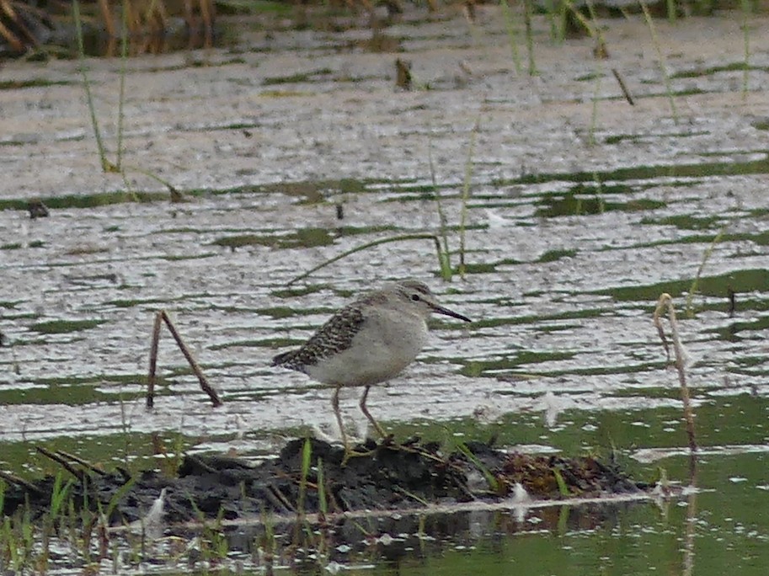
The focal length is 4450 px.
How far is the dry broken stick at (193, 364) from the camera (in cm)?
1509.4
